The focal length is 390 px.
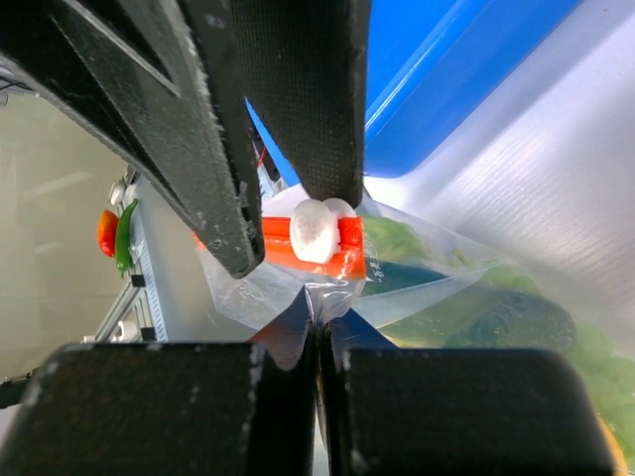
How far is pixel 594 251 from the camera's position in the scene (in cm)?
26.7

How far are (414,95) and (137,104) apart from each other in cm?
23.5

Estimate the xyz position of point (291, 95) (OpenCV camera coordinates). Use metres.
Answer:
(-0.008, -0.037, 0.097)

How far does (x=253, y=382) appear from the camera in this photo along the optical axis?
0.118 ft

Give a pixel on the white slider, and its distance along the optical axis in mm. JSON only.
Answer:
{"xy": [316, 230], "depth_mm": 103}

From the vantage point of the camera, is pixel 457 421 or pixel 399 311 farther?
pixel 399 311

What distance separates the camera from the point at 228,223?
0.264 feet

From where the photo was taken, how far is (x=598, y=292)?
26.4 centimetres

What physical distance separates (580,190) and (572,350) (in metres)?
0.11

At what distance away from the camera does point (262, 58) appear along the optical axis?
96 mm

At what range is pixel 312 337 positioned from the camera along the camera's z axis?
9.0 cm

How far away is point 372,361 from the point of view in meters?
0.04

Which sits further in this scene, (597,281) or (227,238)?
(597,281)

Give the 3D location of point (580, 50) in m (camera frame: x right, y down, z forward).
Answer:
(0.193, -0.142, 0.285)

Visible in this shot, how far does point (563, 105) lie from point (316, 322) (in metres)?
0.29

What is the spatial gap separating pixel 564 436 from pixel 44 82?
0.342ft

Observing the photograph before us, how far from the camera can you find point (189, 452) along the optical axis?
0.03 m
